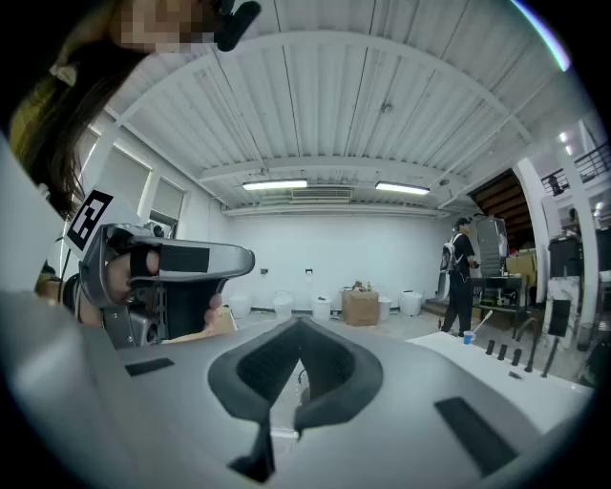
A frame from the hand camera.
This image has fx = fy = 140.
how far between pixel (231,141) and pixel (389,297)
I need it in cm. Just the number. 438.1
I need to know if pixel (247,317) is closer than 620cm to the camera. yes
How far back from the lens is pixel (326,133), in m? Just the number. 1.574
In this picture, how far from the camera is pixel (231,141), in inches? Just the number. 64.8
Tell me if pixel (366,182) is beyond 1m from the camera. yes
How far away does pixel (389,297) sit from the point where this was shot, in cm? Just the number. 309.7
